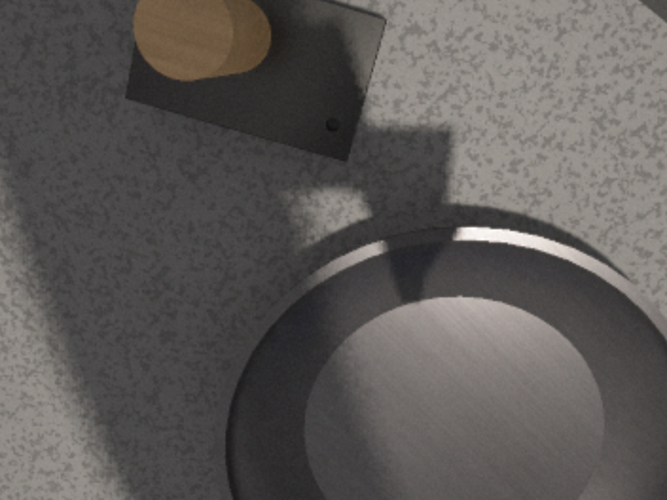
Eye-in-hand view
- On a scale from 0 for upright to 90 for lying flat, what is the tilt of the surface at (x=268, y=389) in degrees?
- About 67°.
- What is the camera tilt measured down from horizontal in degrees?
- About 71°.
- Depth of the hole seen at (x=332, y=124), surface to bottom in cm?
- About 0.8 centimetres.
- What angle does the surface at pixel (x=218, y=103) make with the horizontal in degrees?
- About 0°.
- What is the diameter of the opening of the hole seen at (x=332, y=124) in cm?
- About 0.5 centimetres.
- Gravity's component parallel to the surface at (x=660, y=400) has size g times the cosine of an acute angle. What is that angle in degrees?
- About 62°.
